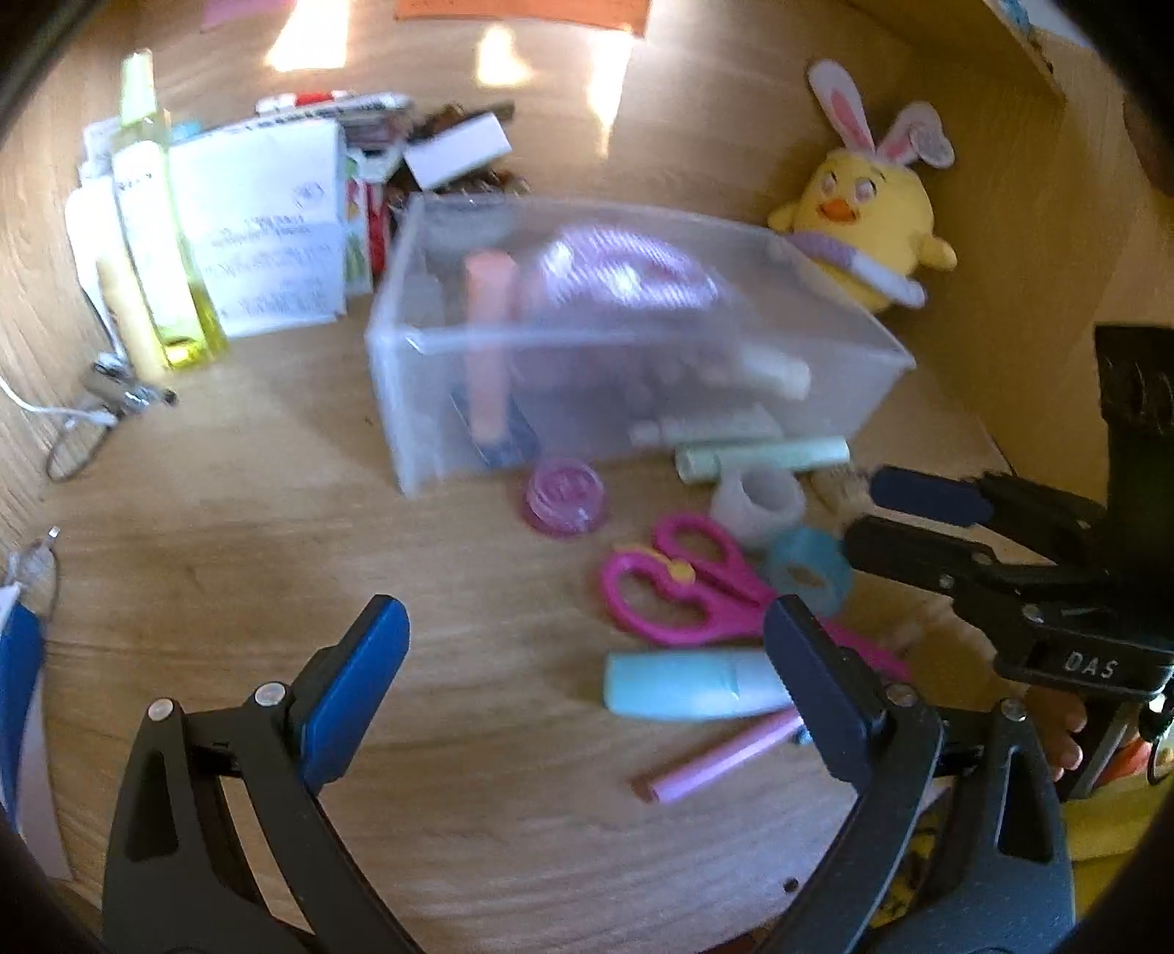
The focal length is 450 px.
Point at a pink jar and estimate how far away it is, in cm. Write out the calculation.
Location: (566, 496)
Endpoints: (522, 499), (606, 499)
Span in pixels = 606 − 522 = 84 px
Actual span ≈ 3.3 cm
Depth = focal length × actual span ÷ span in pixels = 450 × 3.3 ÷ 84 = 17.7 cm
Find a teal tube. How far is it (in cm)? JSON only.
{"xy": [690, 687], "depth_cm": 13.3}
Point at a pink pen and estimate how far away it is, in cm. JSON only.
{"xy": [723, 760], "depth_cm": 12.2}
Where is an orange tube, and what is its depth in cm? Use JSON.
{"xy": [489, 331], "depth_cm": 13.1}
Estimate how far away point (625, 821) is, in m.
0.113
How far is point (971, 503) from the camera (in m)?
0.136
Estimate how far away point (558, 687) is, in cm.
14.0
